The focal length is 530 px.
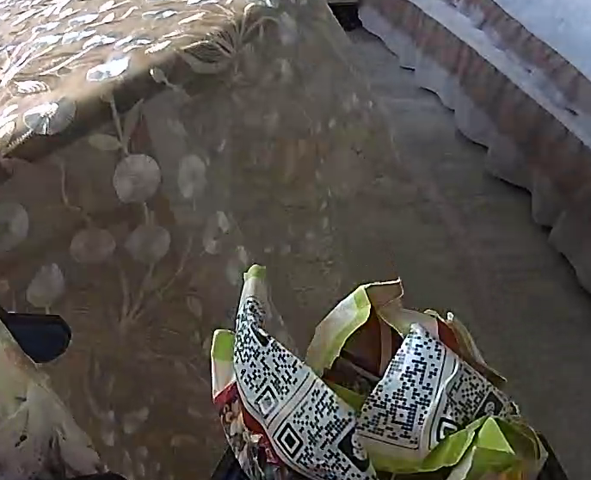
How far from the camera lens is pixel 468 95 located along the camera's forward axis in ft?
3.691

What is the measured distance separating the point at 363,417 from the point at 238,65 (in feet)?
0.838

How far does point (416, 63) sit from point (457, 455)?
56.60 inches

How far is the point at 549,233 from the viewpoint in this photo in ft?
2.992

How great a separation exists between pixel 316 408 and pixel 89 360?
0.788ft

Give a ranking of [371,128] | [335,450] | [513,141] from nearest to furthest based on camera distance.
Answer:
1. [335,450]
2. [371,128]
3. [513,141]

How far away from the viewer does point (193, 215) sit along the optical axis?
275 mm

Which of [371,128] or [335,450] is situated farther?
[371,128]

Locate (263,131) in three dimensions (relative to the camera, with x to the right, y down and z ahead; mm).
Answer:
(-23, -74, 356)

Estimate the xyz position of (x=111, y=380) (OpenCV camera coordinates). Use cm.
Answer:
(-11.4, 8.1, 30.1)

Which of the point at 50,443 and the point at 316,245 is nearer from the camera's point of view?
the point at 50,443

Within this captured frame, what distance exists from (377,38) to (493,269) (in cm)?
111.1

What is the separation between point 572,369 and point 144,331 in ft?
2.134

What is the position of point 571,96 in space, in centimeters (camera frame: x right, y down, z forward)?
(41.3, -23.7, 72.2)

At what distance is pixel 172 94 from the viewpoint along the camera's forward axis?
0.841 ft

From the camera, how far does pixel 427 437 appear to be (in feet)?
0.268

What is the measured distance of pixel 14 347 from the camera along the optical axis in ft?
0.395

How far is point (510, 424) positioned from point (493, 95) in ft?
3.444

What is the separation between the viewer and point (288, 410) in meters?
0.081

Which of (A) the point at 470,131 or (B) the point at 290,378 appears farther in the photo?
(A) the point at 470,131

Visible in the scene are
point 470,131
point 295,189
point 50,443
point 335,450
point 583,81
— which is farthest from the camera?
point 470,131

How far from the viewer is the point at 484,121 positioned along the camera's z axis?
1.072 metres

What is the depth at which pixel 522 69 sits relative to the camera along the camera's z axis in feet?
2.849
